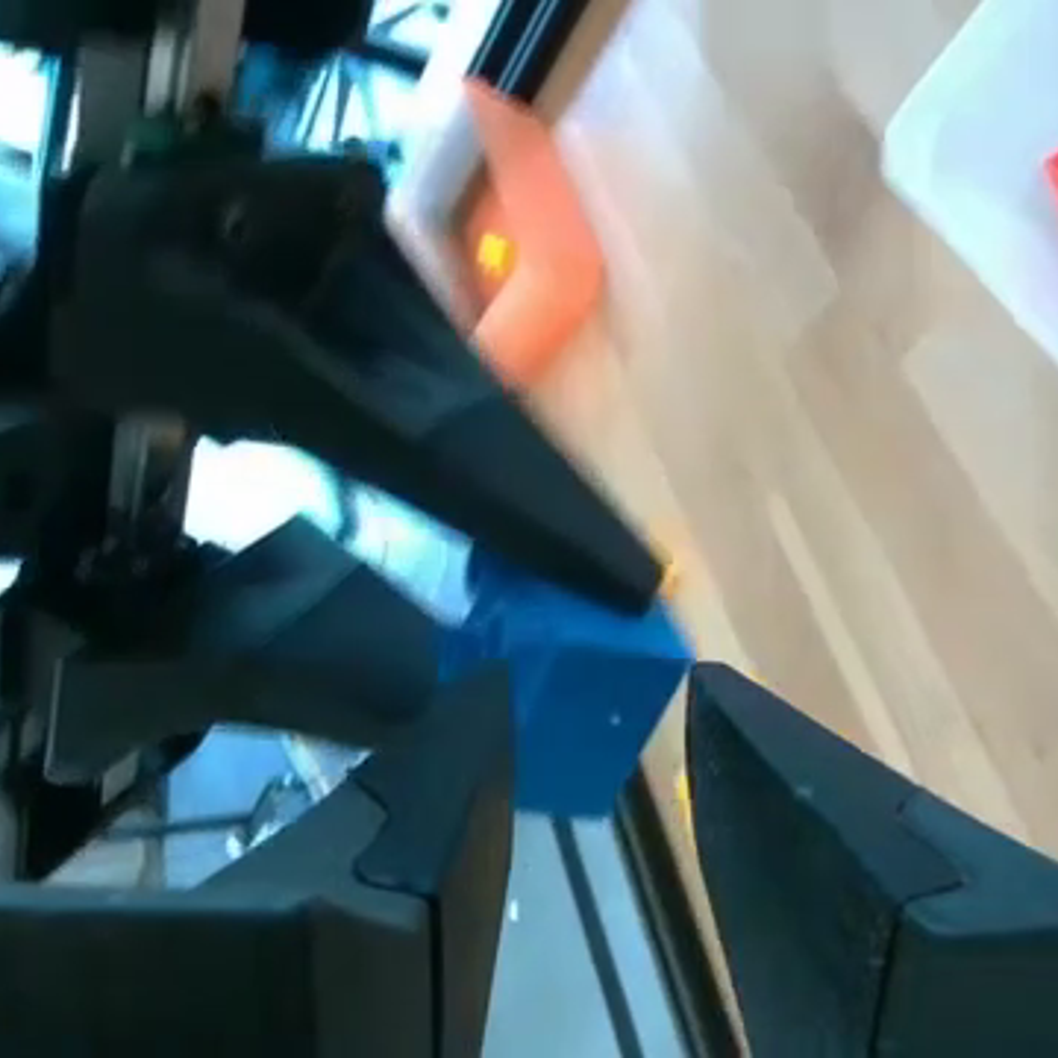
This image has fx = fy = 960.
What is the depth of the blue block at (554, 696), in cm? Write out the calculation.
Actual size ≈ 3.0 cm
Edge pixels: (524, 805), (581, 601)
Apparent size = sqrt((581 - 524)^2 + (805 - 601)^2) = 212 px
Depth = focal length * actual size / apparent size = 960 * 3.0 / 212 = 13.6 cm
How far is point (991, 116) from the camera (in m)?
0.340
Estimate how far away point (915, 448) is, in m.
0.396
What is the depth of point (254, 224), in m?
0.133
